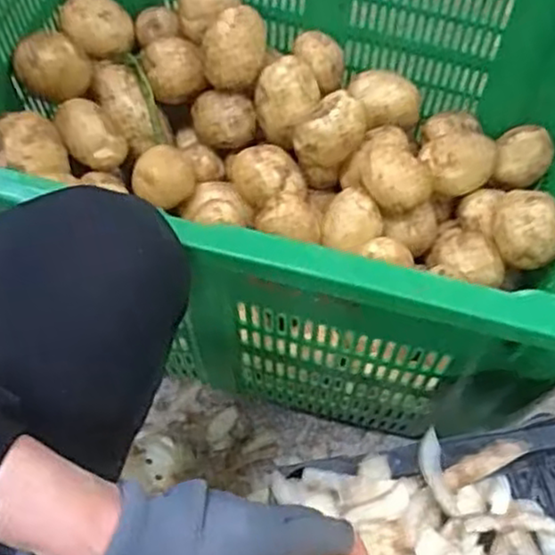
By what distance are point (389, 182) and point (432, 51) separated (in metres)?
0.207

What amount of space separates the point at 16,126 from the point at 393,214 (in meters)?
0.410

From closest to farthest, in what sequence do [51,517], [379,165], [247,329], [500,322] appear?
1. [51,517]
2. [500,322]
3. [247,329]
4. [379,165]

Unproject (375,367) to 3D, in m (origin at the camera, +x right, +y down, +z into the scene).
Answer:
(0.083, 0.076, 0.590)

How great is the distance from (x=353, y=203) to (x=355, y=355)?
246 mm

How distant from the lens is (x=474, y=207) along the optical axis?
78.8 cm

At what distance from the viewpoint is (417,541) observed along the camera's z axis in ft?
1.425

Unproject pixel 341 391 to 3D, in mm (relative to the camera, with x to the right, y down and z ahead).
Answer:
(61, 108, 662)

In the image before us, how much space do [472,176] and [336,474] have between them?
453mm

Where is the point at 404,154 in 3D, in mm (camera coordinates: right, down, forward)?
(137, -131, 766)

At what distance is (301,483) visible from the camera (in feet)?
1.445

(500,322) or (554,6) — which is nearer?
(500,322)

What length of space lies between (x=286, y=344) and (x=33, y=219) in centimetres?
27.3

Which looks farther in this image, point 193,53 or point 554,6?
point 193,53

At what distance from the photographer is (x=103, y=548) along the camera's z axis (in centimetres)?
31.2

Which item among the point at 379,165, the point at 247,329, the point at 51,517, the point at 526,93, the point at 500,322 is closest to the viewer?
the point at 51,517

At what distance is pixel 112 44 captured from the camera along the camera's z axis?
89.5cm

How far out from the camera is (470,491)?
453 mm

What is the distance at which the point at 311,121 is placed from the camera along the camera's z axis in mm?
779

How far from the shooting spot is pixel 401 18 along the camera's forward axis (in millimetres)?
835

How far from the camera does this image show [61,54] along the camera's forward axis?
31.30 inches

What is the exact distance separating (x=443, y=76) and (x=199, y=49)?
0.292 m

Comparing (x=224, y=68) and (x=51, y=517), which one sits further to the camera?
(x=224, y=68)
